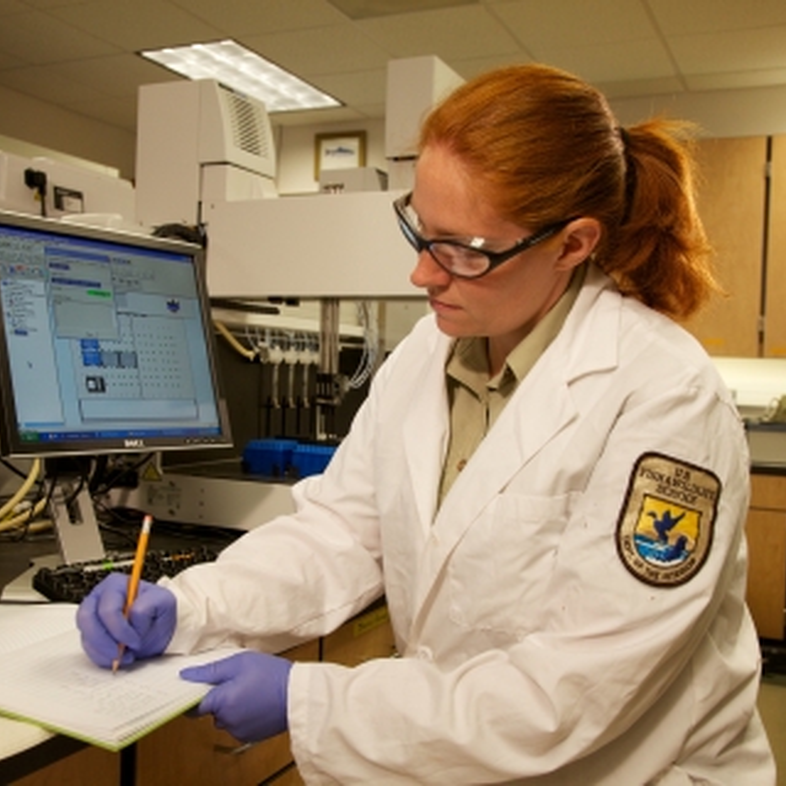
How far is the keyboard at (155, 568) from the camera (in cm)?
121.5
